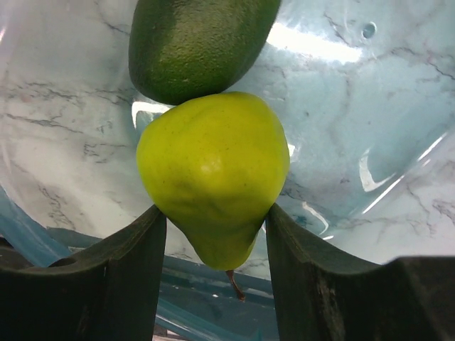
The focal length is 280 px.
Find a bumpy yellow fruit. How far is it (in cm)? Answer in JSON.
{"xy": [214, 155], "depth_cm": 10.3}
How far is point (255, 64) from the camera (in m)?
0.167
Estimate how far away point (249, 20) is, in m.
0.110
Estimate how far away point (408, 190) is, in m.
0.211
